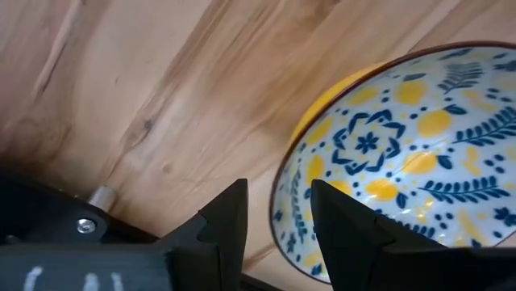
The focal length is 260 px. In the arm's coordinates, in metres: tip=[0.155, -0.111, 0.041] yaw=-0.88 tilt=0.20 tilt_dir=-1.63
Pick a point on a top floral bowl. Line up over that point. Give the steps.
Top floral bowl: at (407, 141)
Where the gripper would land: (264, 140)
Offset right in the picture: about 0.069 m
Offset up in the picture: about 0.009 m
Picture right, in the arm's axes = (cos(yaw), sin(yaw)) = (cos(-0.88), sin(-0.88)) = (0.637, -0.771)
Picture up, in the arm's axes = (-sin(yaw), cos(yaw)) = (0.771, 0.637)
Move = offset right * picture right + offset up * picture up = 0.069 * (0.637, -0.771) + 0.009 * (0.771, 0.637) = (0.051, -0.047) m
New position = tip + move = (0.155, -0.111) + (0.051, -0.047) = (0.206, -0.158) m
Distance to move = sqrt(0.051^2 + (-0.047)^2) = 0.069 m
Lined up before moving (within 0.02 m)? 0.069 >= 0.02, so no
